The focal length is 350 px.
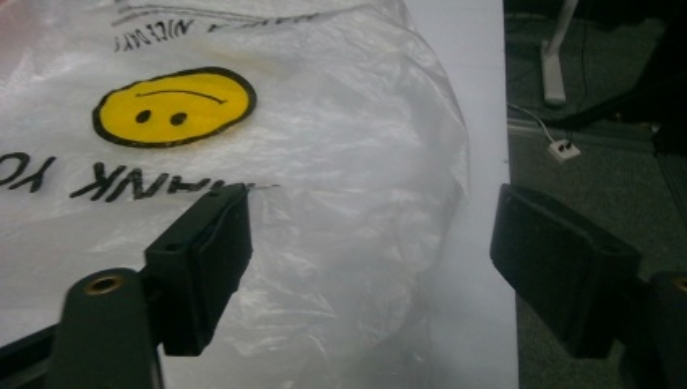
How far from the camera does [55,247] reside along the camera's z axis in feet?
0.57

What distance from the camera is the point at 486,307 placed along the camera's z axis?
139 millimetres

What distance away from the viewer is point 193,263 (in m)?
0.07

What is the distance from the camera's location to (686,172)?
40.23 inches

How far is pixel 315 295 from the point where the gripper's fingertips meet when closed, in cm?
5.1

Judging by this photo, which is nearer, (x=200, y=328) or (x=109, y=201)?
(x=200, y=328)

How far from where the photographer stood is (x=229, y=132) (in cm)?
22.1

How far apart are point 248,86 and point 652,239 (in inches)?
43.03

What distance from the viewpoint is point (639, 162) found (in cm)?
106.0

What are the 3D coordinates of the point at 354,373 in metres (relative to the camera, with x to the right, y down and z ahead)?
(0.004, 0.063, 0.123)

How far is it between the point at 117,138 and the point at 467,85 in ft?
0.77

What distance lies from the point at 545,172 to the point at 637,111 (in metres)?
0.35

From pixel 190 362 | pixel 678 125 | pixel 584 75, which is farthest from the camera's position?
pixel 584 75

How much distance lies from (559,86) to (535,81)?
0.10 metres

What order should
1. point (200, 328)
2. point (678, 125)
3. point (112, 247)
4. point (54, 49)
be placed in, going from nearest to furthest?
point (200, 328), point (112, 247), point (54, 49), point (678, 125)

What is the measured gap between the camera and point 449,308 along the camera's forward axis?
0.14 m

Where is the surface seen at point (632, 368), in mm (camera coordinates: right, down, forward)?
(50, 30, 61)

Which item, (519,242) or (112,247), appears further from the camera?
(112,247)

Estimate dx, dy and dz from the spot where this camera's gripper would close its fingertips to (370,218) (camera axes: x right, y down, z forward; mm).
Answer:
(4, 5, 54)

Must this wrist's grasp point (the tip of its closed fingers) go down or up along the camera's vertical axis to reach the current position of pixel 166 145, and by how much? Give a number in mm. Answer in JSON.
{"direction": "up", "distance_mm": 37}

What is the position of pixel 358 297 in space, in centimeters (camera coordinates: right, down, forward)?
(0.6, 4.1, 14.1)

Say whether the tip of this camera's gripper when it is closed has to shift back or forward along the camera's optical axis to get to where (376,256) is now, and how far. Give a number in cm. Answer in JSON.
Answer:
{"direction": "forward", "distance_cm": 4.0}

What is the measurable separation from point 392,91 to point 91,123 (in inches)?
8.10

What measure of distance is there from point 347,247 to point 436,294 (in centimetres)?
4.2

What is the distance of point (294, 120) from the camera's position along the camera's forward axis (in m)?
0.22

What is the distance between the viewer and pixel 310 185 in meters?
0.18
